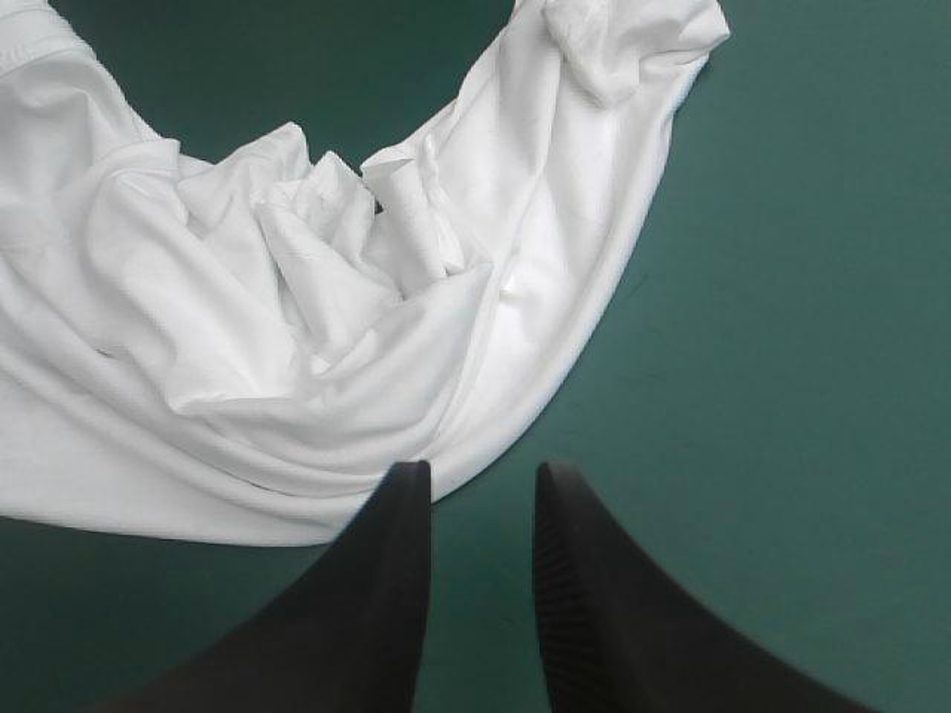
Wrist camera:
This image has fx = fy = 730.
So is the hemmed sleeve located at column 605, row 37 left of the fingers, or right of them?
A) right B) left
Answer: A)
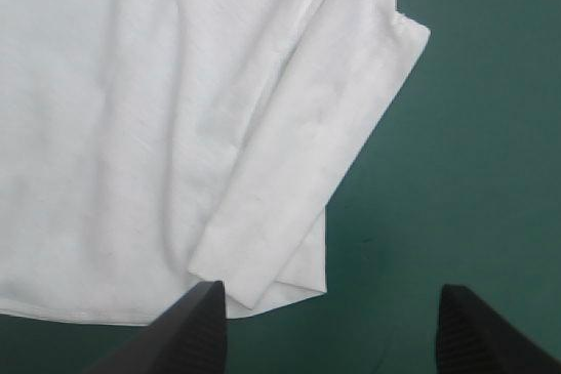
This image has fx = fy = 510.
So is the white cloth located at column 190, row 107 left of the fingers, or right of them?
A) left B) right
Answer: A)
